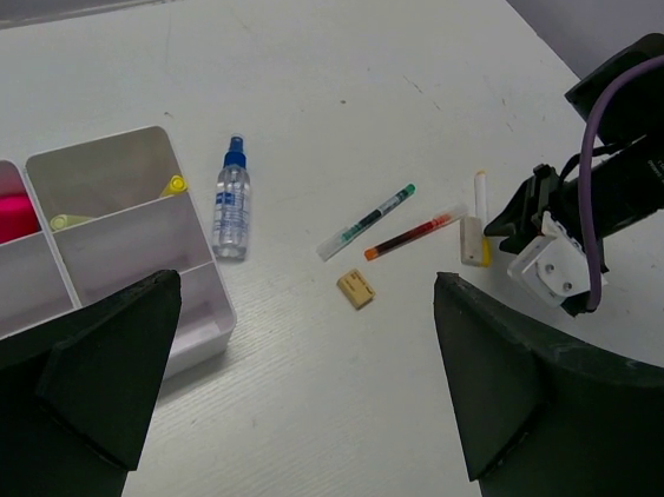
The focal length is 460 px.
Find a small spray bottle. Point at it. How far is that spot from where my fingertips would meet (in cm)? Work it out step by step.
Where the fingertips would meet: at (304, 281), depth ≈ 14.9 cm
Small spray bottle: at (234, 189), depth ≈ 45.4 cm
Ahead = object depth - fingertip depth = 45.4 - 14.9 = 30.5 cm
Right of the fingertips ≈ -8.0 cm
Down from the fingertips ≈ -5.6 cm
Distance = √(ahead² + right² + down²) = √(30.5² + (-8.0)² + (-5.6)²) = 32.0 cm
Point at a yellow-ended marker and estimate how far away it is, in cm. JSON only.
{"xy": [177, 186], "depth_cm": 33.1}
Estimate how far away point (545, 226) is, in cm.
37.7
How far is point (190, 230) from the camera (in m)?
0.370
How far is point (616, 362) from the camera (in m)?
0.077
